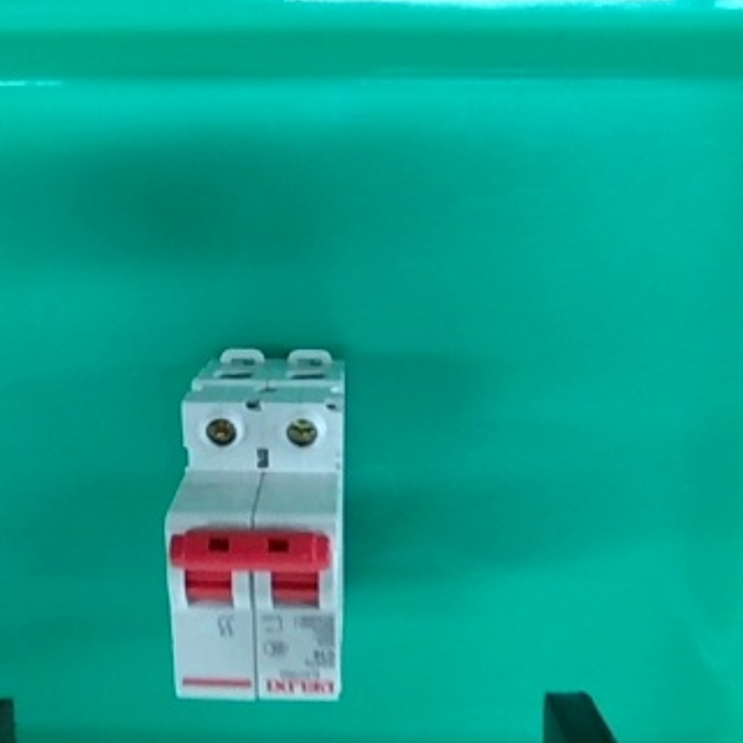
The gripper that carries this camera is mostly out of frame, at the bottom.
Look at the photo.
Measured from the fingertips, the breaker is 4 cm away.
